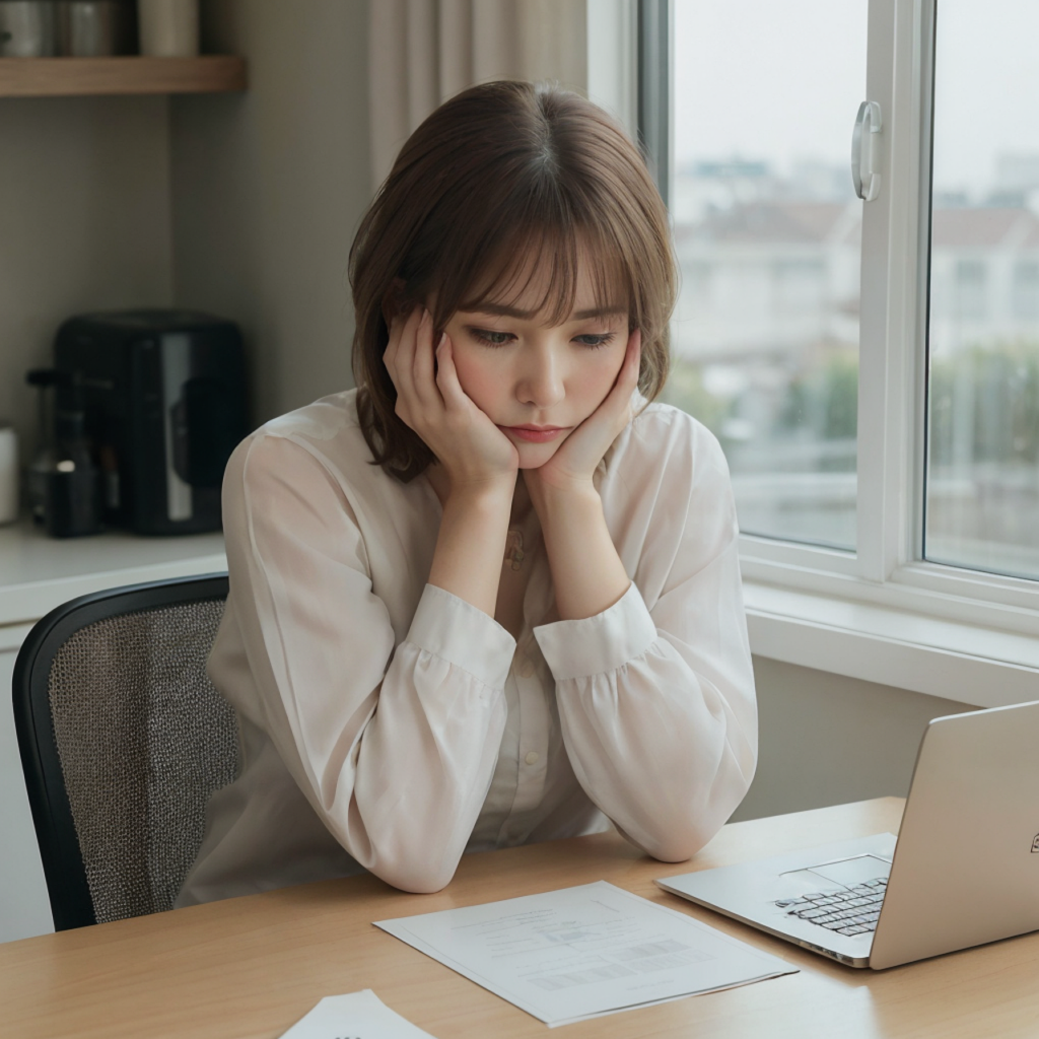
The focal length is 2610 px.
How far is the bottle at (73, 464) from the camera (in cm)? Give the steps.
Edges: (64, 373), (63, 537)
Physical span ~ 21.8 cm
Span in pixels = sqrt((64 - 63)**2 + (537 - 373)**2) = 164 px
Distance = focal length * physical span / span in pixels = 2610 * 21.8 / 164 = 346.9 cm
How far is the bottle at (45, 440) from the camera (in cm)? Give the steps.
Edges: (41, 368), (41, 525)
Physical span ~ 21.3 cm
Span in pixels = 525 - 368 = 157 px
Distance = focal length * physical span / span in pixels = 2610 * 21.3 / 157 = 354.1 cm
